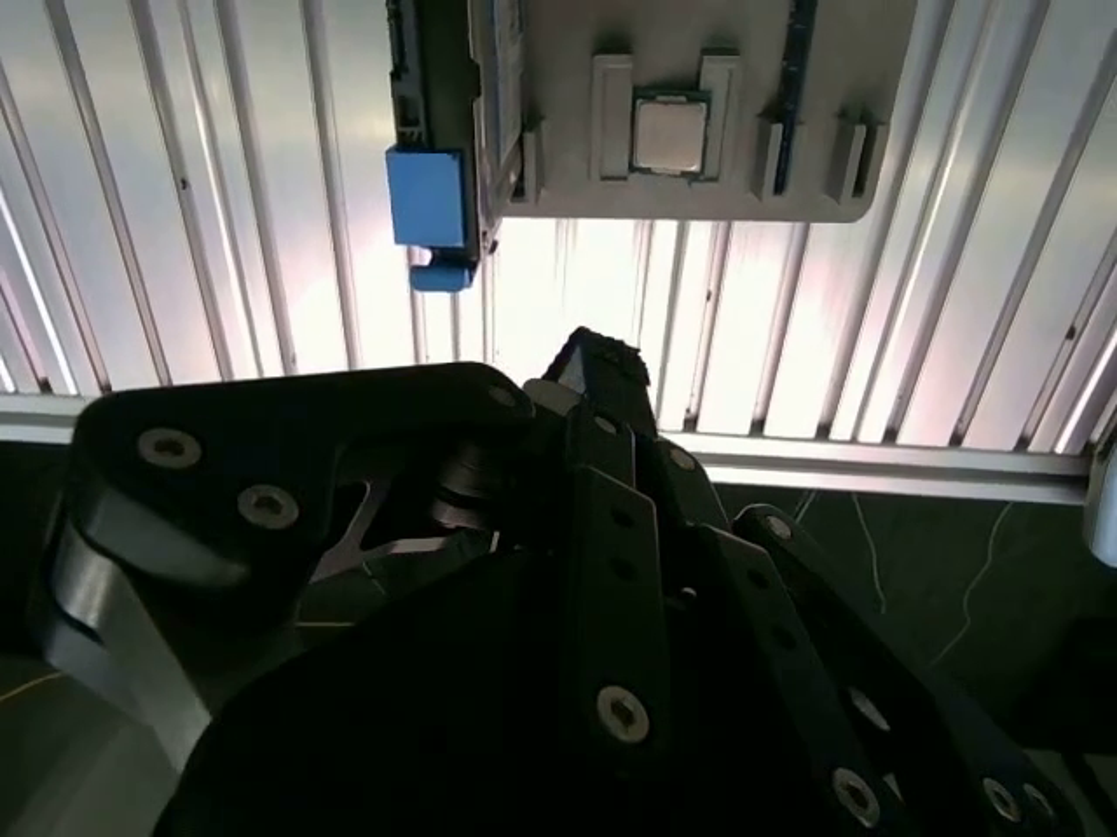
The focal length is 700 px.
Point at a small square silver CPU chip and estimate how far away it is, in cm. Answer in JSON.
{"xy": [669, 131], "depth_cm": 31.4}
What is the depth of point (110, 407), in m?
0.07
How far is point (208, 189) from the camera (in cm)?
35.8
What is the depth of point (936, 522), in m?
1.49
